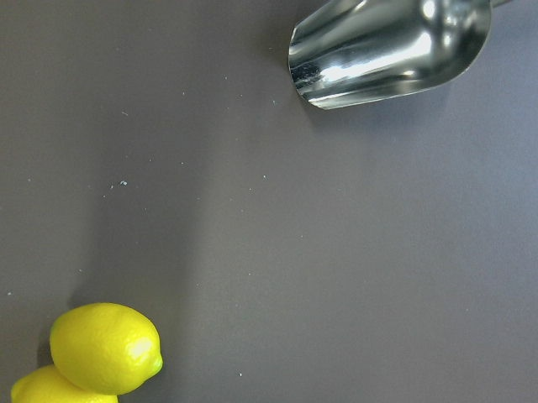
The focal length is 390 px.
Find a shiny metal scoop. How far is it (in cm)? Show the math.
Location: (387, 50)
Edges: (288, 54), (477, 54)
Apparent size = 477 - 288 = 189 px
Actual size ≈ 14.0 cm
Distance from the camera = focal length × actual size / apparent size = 390 × 14.0 / 189 = 28.9 cm
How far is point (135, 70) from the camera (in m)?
0.320
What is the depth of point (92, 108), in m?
0.323
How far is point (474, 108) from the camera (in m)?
0.329
